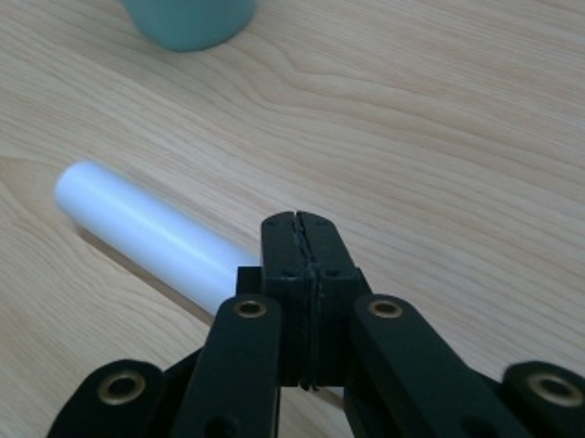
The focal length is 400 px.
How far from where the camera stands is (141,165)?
0.178 meters

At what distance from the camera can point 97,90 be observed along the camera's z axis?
20.2 centimetres

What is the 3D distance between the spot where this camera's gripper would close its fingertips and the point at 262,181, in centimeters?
6.5

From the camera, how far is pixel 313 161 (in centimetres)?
17.6

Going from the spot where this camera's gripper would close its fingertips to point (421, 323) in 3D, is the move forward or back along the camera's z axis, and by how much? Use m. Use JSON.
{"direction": "back", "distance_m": 0.045}

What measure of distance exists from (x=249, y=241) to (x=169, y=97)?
0.092 m

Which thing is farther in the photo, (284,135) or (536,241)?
(284,135)

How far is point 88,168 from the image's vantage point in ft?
0.516

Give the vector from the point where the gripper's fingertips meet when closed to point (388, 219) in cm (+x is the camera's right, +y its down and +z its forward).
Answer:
(3.8, -0.6, 4.9)

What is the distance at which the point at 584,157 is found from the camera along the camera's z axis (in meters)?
0.172

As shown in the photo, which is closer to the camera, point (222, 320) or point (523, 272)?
point (222, 320)

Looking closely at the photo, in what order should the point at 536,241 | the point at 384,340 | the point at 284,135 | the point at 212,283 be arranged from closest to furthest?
1. the point at 384,340
2. the point at 212,283
3. the point at 536,241
4. the point at 284,135

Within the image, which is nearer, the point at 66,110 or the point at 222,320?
the point at 222,320

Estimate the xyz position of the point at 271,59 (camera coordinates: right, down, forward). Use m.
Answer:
(-0.011, -0.083, 0.206)

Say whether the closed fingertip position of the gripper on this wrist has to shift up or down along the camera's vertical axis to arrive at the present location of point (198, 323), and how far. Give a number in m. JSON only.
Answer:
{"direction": "down", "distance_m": 0.032}

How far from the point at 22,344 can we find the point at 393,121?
179 millimetres

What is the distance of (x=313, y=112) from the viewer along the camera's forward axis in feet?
0.620

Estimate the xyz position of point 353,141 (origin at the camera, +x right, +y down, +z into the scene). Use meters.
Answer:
(0.027, -0.035, 0.180)

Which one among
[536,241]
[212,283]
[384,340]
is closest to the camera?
[384,340]

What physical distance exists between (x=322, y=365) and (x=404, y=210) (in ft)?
0.326

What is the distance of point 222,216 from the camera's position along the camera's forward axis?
16.5 centimetres

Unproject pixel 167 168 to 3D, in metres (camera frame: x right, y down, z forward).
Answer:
(-0.057, -0.023, 0.177)

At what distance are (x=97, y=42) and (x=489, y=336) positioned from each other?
0.794 feet

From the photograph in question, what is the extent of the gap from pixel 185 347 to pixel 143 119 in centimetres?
11.4

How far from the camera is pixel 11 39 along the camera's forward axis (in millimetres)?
225

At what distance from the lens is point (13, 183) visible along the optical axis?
17.6 centimetres
